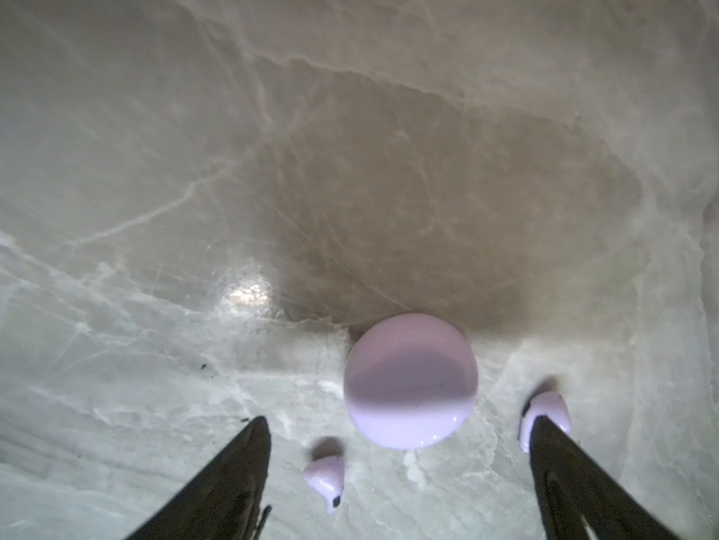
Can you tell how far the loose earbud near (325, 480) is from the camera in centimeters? 12.4 centimeters
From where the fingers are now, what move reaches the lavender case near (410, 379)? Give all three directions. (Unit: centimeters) 0.4 centimeters to the right, 0.8 centimeters up, 1.4 centimeters forward
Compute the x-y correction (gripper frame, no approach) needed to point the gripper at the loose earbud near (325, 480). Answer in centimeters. 2.9 centimeters to the left, 4.2 centimeters down
